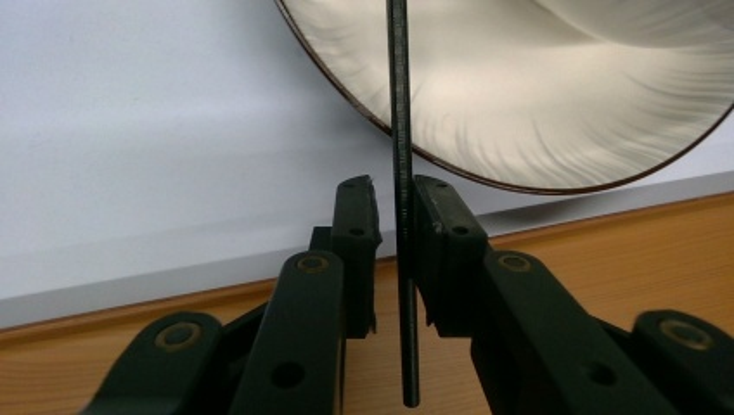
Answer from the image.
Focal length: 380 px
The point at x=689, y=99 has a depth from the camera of 128 mm.
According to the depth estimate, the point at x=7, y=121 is 107 mm from the camera.
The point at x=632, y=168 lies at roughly 117 mm from the camera.
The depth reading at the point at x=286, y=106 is 123 mm.
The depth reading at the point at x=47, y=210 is 109 mm.
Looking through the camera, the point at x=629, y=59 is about 139 mm away.
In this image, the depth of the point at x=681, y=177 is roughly 157 mm.
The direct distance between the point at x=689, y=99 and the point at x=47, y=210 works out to 209 mm.
